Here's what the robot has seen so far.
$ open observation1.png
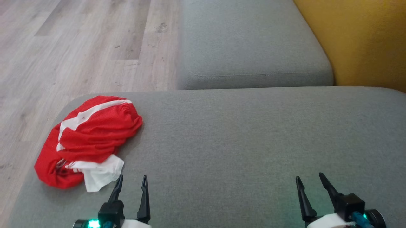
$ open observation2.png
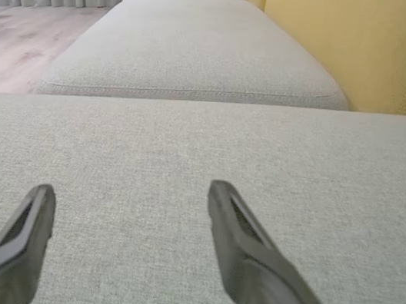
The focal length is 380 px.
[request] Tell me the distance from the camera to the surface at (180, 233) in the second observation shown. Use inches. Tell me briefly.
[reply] Roughly 10 inches from the viewpoint.
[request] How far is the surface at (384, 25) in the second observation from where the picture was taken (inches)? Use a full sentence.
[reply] The camera is 26 inches from the surface at (384, 25) in the second observation.
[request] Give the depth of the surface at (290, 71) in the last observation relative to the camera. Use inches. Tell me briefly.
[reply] 28 inches.
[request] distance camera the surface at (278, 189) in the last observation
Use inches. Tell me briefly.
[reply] I'd say 12 inches.
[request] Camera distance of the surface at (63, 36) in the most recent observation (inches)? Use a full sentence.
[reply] The camera is 96 inches from the surface at (63, 36) in the most recent observation.
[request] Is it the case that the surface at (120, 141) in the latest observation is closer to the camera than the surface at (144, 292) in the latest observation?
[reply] nope
